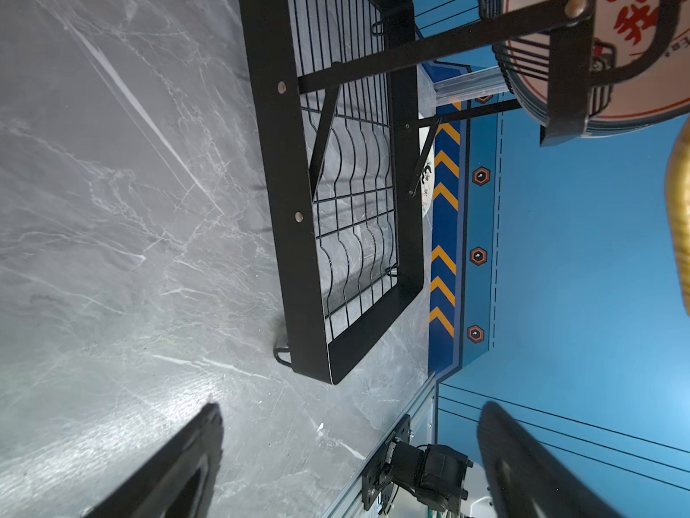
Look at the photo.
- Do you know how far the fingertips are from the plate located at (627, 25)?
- 0.341 meters.
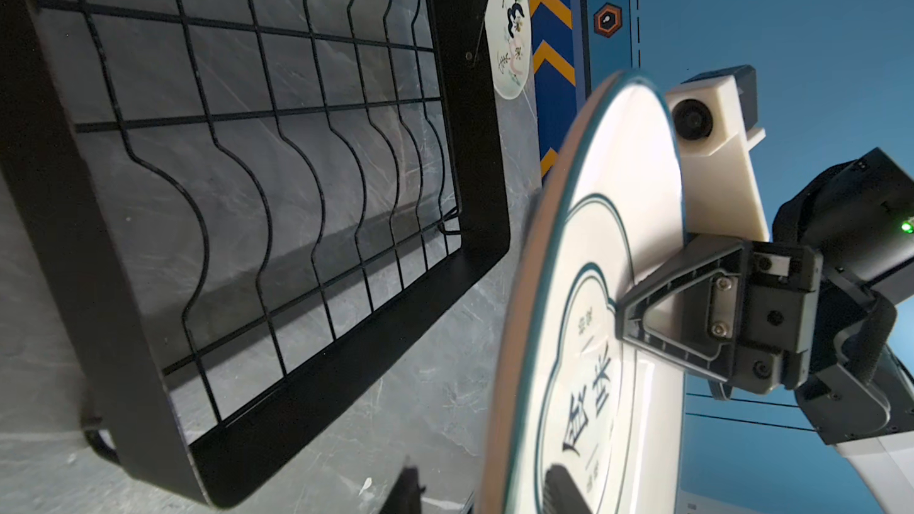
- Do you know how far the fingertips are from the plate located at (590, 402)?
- 0.071 meters.
